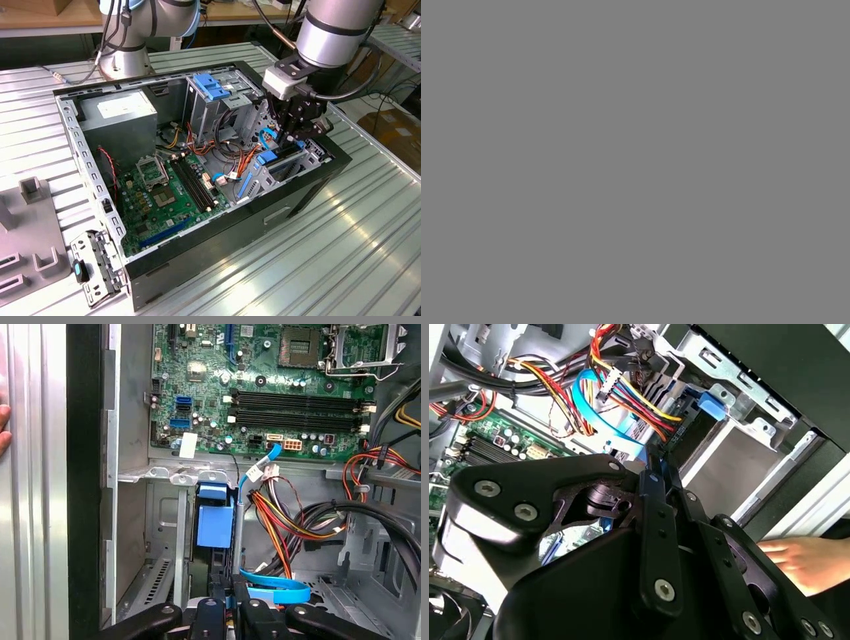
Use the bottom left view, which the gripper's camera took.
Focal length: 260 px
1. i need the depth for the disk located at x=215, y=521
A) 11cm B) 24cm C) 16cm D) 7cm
C) 16cm
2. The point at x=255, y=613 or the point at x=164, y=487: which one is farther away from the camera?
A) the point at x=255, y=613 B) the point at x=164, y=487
B) the point at x=164, y=487
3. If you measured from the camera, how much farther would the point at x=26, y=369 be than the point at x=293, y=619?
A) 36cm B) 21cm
B) 21cm
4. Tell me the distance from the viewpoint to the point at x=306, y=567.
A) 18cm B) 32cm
B) 32cm
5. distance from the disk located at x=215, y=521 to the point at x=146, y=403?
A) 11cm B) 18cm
B) 18cm
